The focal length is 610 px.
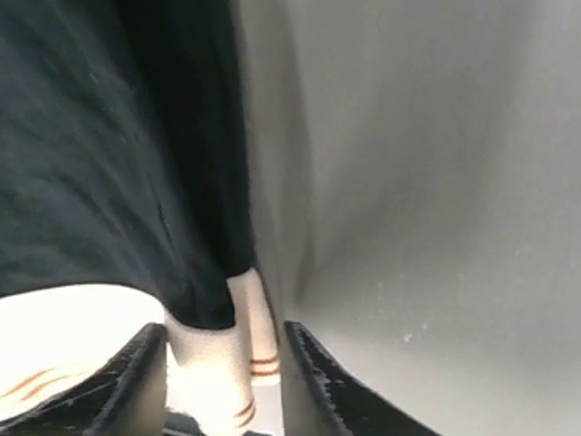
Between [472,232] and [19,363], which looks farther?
[19,363]

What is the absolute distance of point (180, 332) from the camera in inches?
5.70

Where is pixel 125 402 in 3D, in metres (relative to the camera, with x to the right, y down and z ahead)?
(-0.025, 0.028, 0.091)

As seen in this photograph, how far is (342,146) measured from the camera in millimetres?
124

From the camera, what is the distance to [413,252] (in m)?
0.133

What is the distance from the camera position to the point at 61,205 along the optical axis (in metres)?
0.142

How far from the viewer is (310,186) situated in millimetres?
131

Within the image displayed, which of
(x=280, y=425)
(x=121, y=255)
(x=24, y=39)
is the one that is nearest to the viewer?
(x=24, y=39)

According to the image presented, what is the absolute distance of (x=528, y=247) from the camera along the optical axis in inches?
4.88

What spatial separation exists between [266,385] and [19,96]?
101 millimetres

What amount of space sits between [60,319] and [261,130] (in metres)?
0.078

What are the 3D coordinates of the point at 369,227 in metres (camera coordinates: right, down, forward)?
(0.017, 0.002, 0.133)

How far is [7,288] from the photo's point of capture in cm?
15.4

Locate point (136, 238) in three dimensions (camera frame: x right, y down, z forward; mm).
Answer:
(-36, 5, 140)

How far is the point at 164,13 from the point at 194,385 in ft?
0.294

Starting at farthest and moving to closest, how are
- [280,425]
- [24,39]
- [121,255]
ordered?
[280,425] → [121,255] → [24,39]

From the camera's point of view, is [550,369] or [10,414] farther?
[10,414]

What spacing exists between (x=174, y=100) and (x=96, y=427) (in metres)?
0.065

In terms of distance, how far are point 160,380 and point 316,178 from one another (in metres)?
0.052

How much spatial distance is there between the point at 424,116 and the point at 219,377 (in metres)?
0.080

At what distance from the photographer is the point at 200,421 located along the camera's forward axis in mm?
163

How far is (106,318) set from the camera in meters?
0.158

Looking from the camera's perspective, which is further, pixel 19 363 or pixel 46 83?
pixel 19 363
